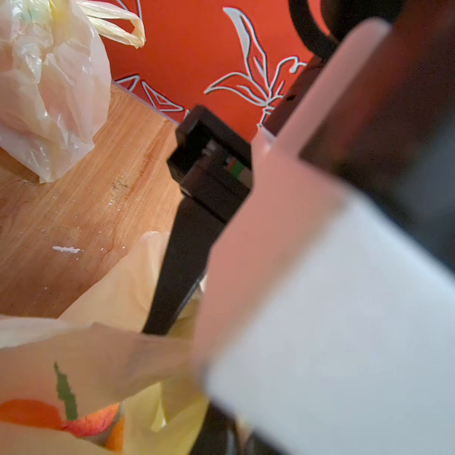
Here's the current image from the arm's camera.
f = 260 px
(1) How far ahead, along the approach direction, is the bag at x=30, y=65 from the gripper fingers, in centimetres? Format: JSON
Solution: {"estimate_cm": 25.4}
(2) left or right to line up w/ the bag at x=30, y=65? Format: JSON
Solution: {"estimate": "left"}
